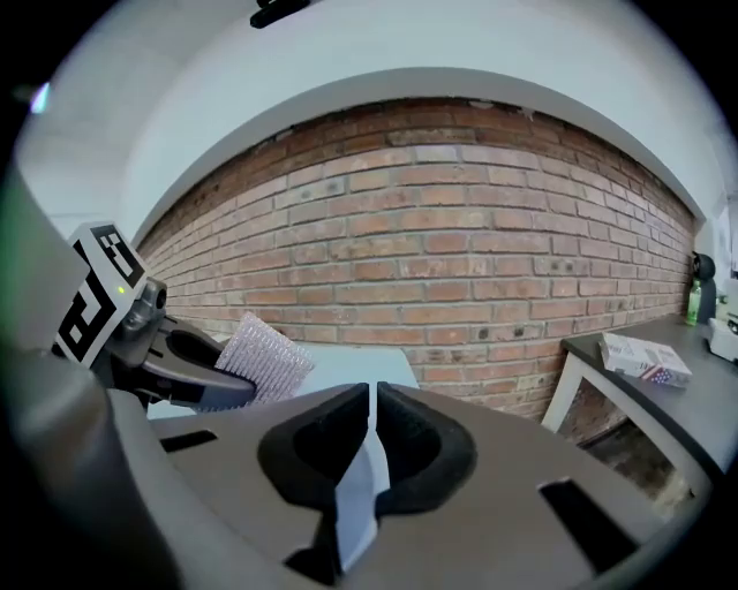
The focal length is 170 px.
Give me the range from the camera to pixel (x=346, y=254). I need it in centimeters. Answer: 44.8cm.
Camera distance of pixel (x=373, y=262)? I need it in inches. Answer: 17.3in.
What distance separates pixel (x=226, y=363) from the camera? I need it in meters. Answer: 0.131m.
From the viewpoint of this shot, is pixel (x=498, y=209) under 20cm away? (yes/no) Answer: No.
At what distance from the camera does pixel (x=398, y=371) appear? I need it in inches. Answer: 14.5in.
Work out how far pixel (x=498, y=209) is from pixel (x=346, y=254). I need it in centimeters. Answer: 41.2cm.
